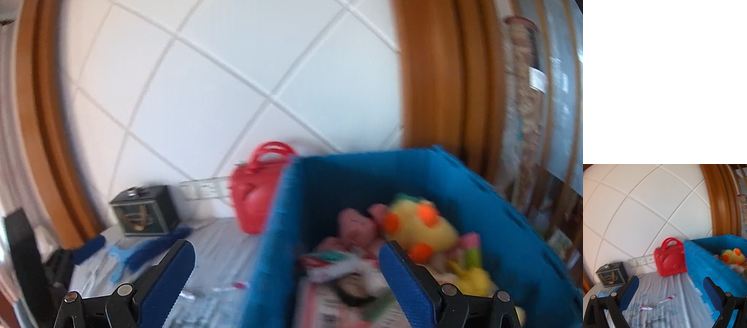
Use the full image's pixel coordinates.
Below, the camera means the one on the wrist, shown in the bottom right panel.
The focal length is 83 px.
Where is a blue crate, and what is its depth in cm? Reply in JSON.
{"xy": [704, 270], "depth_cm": 28.8}
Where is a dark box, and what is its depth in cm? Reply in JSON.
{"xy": [612, 276], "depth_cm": 55.0}
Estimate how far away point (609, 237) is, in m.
0.564
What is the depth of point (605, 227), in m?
0.522
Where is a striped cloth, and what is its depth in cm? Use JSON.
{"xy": [665, 313], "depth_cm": 36.3}
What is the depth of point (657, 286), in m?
0.575
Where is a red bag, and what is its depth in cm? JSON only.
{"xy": [670, 262], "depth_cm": 59.9}
